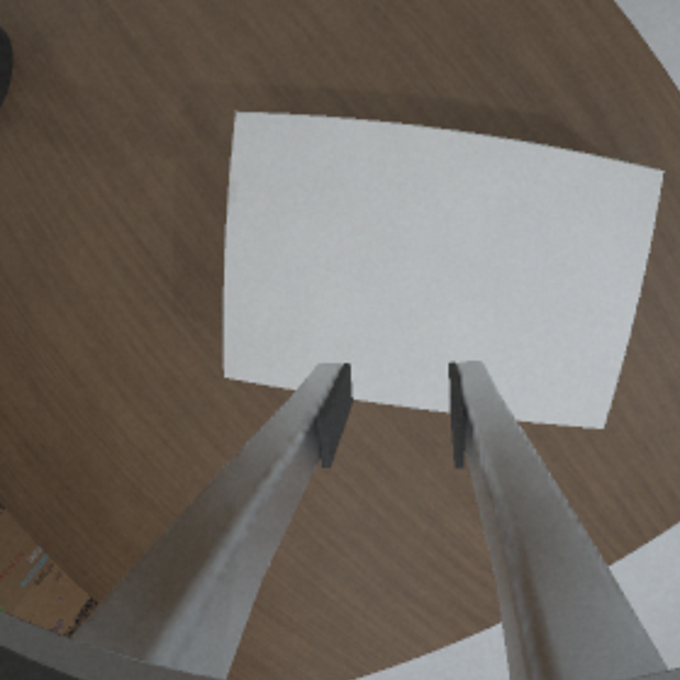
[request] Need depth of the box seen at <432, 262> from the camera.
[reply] Roughly 24.0 centimeters.
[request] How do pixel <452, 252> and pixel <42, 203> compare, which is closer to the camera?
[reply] Pixel <452, 252>.
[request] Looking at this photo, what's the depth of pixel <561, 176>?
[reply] 21.3 centimeters from the camera.
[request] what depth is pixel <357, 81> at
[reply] Pixel <357, 81> sits about 26.9 centimeters away.
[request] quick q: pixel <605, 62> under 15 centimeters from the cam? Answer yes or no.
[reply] no
